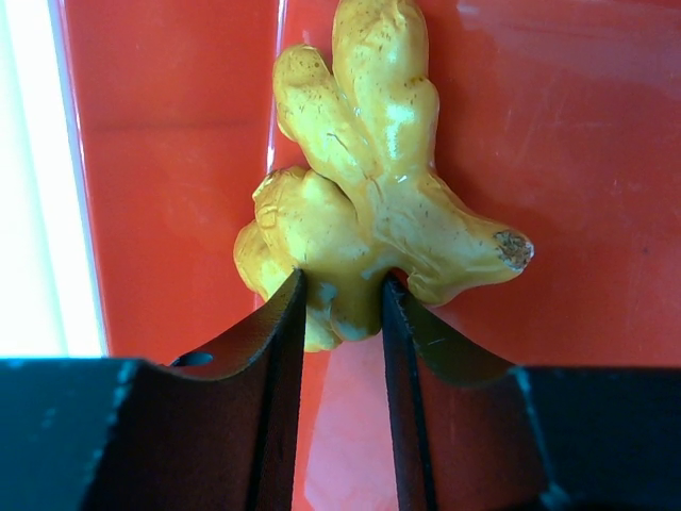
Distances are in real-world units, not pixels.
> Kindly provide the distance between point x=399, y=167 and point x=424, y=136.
10 mm
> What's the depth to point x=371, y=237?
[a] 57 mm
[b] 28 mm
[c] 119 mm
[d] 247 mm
c
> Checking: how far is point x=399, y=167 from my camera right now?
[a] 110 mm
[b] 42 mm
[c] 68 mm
a
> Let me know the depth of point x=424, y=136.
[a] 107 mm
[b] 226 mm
a
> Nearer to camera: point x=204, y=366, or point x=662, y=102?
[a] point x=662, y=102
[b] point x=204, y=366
b
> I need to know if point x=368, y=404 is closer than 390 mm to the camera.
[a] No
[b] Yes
b
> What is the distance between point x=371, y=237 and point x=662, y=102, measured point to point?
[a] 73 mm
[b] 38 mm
a
